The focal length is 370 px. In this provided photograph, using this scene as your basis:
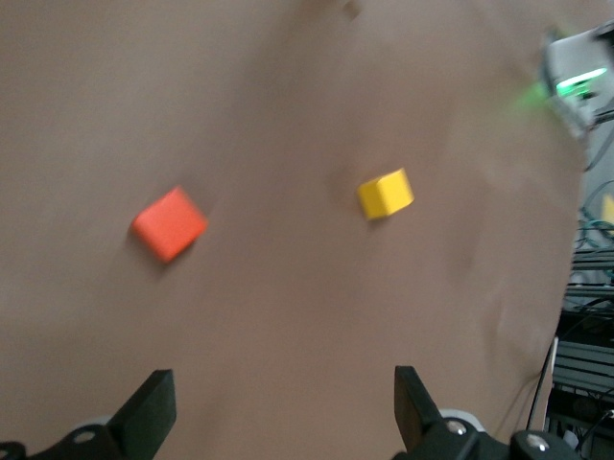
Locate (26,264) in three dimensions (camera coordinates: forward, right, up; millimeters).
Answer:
(340, -262, -28)

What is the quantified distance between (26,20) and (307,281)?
15.93 inches

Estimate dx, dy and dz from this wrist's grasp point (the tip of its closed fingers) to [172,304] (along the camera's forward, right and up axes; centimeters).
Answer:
(23.7, -13.9, -1.4)

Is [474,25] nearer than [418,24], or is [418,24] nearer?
[418,24]

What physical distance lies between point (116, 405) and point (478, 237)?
2.030 feet

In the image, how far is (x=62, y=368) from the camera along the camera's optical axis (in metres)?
0.345

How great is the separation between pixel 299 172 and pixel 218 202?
12.2 centimetres

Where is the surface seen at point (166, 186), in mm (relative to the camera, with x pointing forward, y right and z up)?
(411, -159, 53)

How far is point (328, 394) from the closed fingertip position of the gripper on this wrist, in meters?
0.358

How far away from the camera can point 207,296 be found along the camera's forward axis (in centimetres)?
42.2

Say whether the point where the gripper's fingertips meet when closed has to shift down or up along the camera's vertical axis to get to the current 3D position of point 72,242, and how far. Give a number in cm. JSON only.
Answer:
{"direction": "up", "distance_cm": 5.4}

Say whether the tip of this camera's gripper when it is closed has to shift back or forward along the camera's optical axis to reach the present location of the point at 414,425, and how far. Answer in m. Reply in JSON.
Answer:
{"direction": "back", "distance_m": 0.045}

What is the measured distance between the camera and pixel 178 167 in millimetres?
420

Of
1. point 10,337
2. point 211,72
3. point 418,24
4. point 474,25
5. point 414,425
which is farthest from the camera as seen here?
point 474,25

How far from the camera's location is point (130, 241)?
0.386 metres

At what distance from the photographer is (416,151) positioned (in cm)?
62.3

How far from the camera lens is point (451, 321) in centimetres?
62.5

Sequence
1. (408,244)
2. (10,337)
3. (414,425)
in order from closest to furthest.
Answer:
(414,425)
(10,337)
(408,244)

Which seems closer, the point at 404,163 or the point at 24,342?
the point at 24,342

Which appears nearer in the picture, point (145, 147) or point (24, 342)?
point (24, 342)

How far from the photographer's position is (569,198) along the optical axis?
0.882 m

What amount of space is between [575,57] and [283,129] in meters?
0.818

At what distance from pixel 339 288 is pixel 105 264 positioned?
0.288 metres

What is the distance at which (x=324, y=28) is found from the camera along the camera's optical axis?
0.551 metres

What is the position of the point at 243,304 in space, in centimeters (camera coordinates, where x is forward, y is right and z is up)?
(44.2, -7.9, -8.3)

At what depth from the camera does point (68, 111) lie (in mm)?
370

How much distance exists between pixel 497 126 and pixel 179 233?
67.9cm
